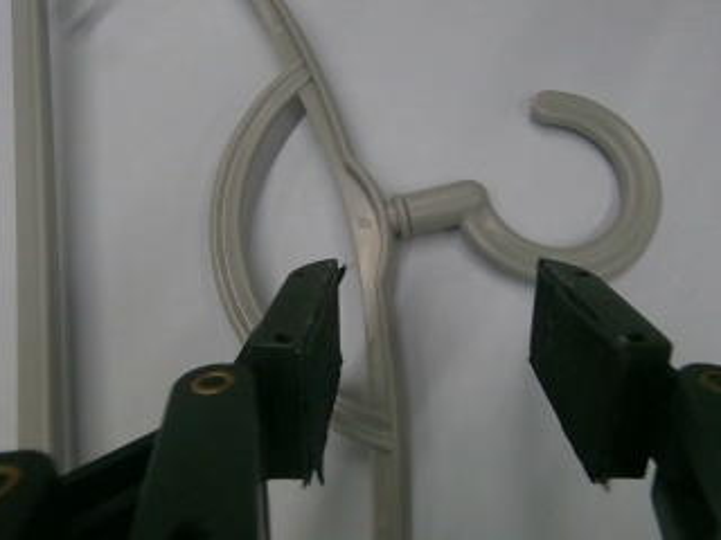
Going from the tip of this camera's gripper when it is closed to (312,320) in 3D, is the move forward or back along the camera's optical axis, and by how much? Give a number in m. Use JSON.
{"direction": "back", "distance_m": 0.033}

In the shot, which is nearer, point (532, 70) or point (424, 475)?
point (424, 475)

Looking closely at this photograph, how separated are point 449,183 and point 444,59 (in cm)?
5.2

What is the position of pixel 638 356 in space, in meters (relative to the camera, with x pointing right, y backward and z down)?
(0.040, -0.068, 0.012)

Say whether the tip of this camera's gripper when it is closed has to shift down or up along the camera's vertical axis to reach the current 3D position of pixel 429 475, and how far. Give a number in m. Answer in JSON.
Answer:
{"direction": "down", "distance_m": 0.046}

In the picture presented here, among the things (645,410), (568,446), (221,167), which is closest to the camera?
(645,410)

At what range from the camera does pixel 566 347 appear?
8.4cm

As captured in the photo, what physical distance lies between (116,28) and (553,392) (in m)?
0.192

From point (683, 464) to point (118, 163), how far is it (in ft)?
0.561

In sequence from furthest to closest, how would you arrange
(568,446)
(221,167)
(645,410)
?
(221,167) → (568,446) → (645,410)

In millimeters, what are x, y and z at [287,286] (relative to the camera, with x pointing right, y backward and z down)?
(-13, -92, 3)

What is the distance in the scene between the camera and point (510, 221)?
145mm

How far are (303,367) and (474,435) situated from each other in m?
0.073

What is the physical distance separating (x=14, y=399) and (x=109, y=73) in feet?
0.367

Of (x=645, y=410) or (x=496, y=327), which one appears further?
(x=496, y=327)

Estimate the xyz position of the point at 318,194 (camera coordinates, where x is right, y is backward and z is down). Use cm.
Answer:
(-1.3, -15.4, -2.4)

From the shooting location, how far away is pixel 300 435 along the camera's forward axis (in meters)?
0.073

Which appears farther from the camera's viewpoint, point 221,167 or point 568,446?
point 221,167

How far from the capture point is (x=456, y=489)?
12.4 cm

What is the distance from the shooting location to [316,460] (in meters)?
0.078

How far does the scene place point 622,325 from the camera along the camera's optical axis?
0.073m

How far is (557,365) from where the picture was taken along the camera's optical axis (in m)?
0.088

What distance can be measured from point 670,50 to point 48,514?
199 millimetres

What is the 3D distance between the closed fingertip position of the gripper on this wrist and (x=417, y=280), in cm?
3.0

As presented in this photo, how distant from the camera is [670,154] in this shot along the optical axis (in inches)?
5.75

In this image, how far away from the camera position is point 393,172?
0.154m

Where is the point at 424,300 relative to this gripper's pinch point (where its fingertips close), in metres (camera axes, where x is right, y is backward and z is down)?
(0.002, -0.027, 0.001)
